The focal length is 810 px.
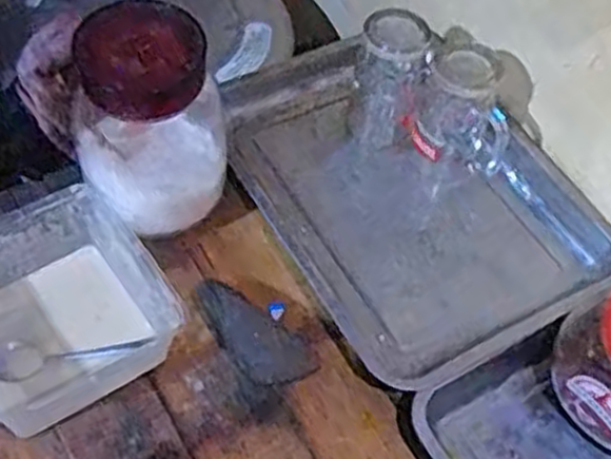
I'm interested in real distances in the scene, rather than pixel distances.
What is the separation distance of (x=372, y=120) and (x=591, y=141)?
0.216m

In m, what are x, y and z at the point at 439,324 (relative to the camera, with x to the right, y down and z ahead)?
(0.121, 0.086, 0.729)

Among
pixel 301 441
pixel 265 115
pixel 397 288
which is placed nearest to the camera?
pixel 301 441

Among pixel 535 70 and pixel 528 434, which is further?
pixel 535 70

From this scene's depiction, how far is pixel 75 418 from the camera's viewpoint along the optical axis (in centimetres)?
66.5

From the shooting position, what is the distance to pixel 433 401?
0.683 m

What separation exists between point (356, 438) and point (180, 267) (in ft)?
0.734

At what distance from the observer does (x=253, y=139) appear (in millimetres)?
837

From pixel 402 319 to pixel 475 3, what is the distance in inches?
13.67

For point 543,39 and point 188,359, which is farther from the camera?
point 543,39

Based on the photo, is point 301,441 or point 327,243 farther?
point 327,243

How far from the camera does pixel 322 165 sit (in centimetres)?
83.6

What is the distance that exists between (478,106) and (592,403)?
29.2cm

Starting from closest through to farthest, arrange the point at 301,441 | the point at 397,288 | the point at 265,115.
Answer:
1. the point at 301,441
2. the point at 397,288
3. the point at 265,115

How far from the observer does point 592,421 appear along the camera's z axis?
0.650m

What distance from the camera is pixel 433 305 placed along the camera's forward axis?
738mm

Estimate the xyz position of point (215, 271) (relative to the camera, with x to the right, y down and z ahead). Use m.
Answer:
(-0.083, 0.039, 0.745)

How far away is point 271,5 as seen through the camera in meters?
1.033

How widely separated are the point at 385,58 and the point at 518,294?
0.843 ft

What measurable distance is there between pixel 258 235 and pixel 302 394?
169 mm

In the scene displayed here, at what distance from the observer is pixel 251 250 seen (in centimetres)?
76.4

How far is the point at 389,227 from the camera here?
78.3 centimetres

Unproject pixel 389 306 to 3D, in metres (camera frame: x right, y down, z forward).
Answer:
(0.076, 0.070, 0.737)
